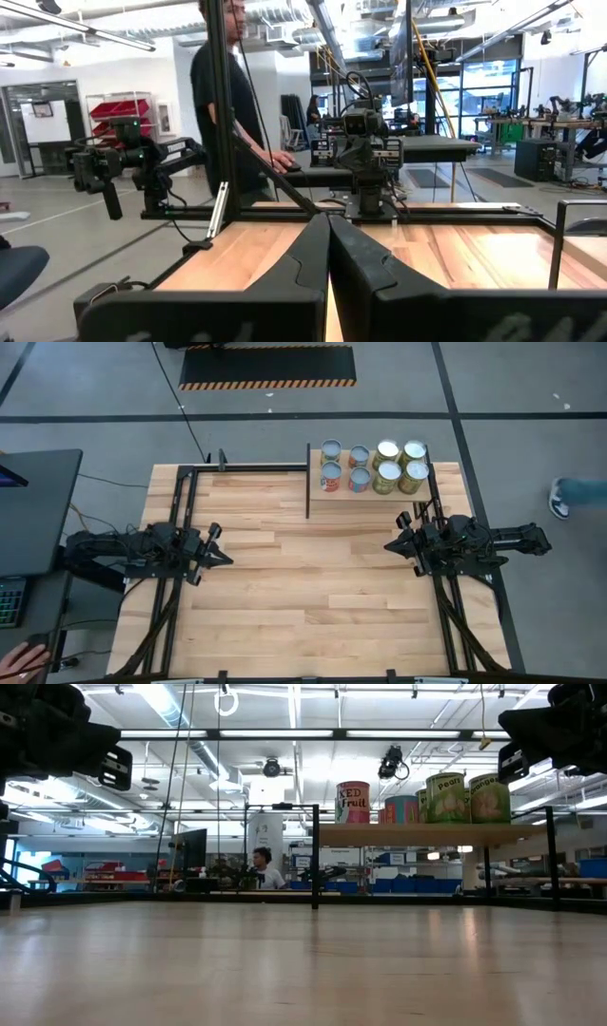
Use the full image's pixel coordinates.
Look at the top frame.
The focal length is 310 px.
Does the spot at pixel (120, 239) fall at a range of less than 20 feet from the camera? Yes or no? yes
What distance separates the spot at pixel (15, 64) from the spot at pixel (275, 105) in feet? Somewhere around 13.9 feet.
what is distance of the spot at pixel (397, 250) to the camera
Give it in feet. The spot at pixel (397, 250) sits about 2.0 feet away.
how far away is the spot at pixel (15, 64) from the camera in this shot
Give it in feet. Estimated at 16.3 feet.
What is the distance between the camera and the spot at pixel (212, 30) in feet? Depth: 2.4 feet.
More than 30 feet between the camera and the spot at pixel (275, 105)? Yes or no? no
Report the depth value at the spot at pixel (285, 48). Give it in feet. About 17.6 feet.
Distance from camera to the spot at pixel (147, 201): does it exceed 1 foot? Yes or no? yes
